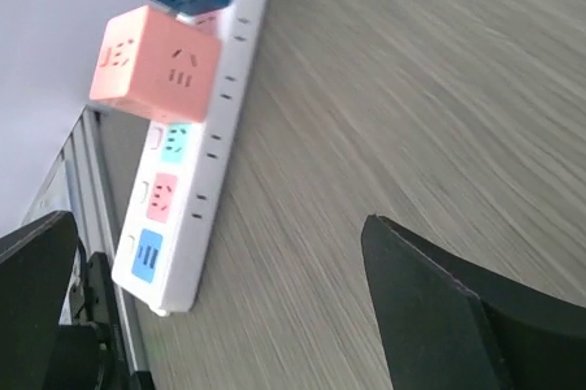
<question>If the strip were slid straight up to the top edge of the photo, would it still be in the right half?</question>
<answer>no</answer>
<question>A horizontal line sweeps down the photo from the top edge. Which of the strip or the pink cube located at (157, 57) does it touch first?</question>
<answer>the pink cube</answer>
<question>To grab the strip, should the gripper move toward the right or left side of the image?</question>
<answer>left</answer>
